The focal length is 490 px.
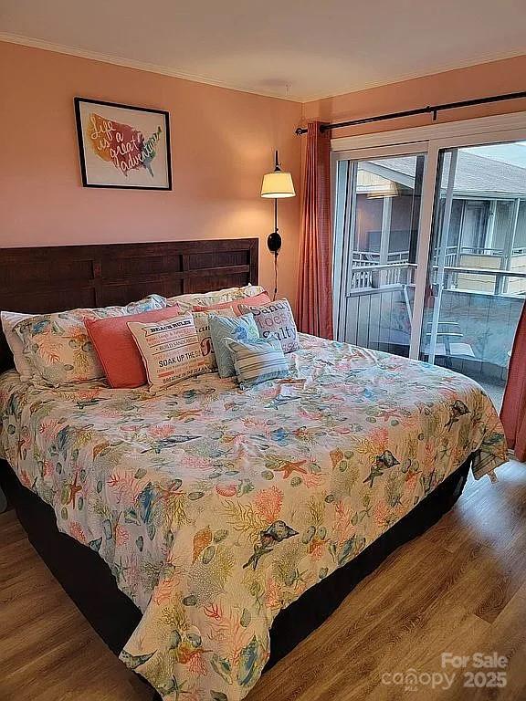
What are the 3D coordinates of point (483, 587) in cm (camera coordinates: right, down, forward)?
(96, 103, 213)

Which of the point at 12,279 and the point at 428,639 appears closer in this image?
the point at 428,639

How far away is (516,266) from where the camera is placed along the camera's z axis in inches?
127

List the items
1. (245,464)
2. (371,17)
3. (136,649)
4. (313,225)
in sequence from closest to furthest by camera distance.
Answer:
(136,649) → (245,464) → (371,17) → (313,225)

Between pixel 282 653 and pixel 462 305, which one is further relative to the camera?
pixel 462 305

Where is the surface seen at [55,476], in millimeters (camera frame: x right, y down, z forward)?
(-842, 512, 1987)

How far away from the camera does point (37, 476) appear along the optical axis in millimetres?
2117

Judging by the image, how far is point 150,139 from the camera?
10.4ft

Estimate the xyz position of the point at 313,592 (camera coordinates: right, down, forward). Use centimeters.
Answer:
(18, 88, 178)

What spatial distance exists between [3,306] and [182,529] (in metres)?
1.95

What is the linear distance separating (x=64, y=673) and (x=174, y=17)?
281cm

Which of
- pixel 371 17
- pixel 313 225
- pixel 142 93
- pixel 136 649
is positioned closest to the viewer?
pixel 136 649

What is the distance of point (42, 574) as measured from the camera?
2209 millimetres

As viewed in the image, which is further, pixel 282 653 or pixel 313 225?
pixel 313 225

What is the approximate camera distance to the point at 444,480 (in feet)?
7.88

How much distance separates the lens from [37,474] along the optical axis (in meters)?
2.12

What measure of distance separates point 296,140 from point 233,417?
2.81 m

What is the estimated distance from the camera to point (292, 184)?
376 cm

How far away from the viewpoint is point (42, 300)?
9.37 feet

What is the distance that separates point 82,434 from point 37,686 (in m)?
0.86

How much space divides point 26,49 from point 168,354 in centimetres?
181

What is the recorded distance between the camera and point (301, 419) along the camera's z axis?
2.12m

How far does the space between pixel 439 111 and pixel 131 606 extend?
335cm
